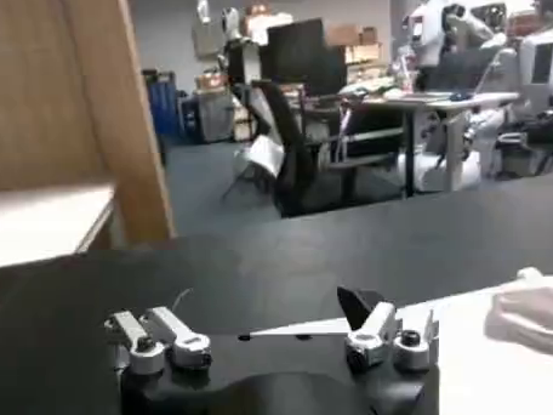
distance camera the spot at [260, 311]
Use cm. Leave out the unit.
40
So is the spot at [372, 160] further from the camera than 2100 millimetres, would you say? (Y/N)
N.
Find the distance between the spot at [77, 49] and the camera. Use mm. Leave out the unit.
1215
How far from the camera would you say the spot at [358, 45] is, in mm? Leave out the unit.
6575
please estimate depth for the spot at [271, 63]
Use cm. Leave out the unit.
235
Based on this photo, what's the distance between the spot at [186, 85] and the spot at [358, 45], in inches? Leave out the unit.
115
